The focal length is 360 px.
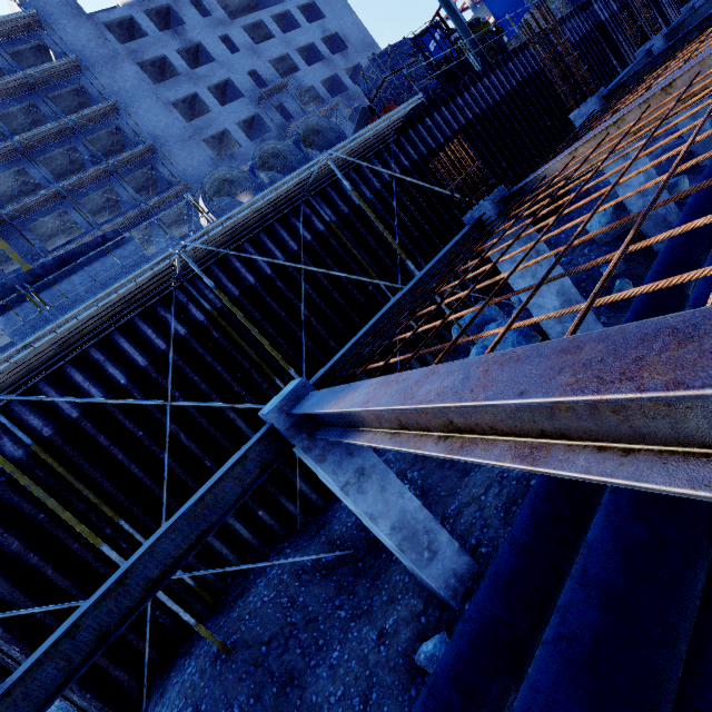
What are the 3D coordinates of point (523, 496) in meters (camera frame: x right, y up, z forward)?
(2.45, -2.06, 5.20)

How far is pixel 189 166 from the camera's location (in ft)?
105

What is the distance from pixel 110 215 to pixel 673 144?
40.4 m

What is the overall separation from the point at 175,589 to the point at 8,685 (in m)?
4.61

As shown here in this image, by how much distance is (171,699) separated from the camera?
232 inches

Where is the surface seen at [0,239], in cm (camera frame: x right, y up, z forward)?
(-2376, 777, 2380)

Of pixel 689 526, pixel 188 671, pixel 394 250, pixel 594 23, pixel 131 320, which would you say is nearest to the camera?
pixel 689 526

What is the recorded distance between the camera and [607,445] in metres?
1.24

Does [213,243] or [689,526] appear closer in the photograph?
[689,526]

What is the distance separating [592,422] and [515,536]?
3.41 m

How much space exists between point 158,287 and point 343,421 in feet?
21.7

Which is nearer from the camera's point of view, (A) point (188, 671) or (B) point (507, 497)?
(B) point (507, 497)

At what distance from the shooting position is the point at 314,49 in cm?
4100

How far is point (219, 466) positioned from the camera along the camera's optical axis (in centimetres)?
774

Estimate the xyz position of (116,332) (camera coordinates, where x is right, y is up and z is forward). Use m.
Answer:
(-4.92, 0.49, 7.30)

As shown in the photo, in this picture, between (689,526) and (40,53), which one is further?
(40,53)

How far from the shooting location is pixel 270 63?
3878 cm

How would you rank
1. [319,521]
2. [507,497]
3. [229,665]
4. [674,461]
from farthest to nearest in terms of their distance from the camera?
[319,521] > [229,665] > [507,497] > [674,461]

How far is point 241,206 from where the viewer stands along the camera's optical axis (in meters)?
7.13

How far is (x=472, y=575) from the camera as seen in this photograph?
15.6 feet

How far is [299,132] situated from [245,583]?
1165cm

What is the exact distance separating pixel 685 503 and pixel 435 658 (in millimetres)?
3516

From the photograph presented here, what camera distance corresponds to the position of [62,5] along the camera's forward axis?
2981 centimetres
